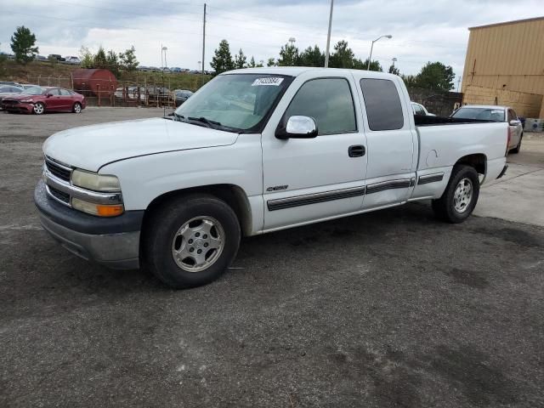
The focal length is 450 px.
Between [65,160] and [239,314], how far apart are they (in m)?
1.73

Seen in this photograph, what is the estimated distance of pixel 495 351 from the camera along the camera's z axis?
9.75 feet

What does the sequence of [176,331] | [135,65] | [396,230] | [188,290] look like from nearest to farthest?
1. [176,331]
2. [188,290]
3. [396,230]
4. [135,65]

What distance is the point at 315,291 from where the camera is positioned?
12.2ft

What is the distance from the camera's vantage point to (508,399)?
251cm

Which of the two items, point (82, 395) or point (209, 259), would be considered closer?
point (82, 395)

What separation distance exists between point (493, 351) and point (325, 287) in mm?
1347

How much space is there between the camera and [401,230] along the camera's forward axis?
5570mm

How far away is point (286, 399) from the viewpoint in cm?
243

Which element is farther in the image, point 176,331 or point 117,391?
point 176,331

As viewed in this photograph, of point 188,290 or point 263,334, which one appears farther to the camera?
point 188,290

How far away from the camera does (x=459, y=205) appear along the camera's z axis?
594cm

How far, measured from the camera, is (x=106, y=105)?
35.4 metres

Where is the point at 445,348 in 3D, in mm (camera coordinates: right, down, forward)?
(1151, 954, 2980)

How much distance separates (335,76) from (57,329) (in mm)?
3227

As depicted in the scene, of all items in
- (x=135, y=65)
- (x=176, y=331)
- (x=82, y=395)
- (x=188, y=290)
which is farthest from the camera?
(x=135, y=65)

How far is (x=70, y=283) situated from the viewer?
12.1ft

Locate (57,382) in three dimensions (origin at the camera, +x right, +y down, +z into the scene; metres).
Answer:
(-1.18, 0.98, 2.48)

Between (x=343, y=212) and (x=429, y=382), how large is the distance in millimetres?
2145

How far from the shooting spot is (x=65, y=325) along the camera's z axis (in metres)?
3.04

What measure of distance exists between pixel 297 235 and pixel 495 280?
81.1 inches

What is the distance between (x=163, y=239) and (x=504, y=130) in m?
4.95

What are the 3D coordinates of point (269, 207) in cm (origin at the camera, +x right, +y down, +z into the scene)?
(-2, 3, 390)
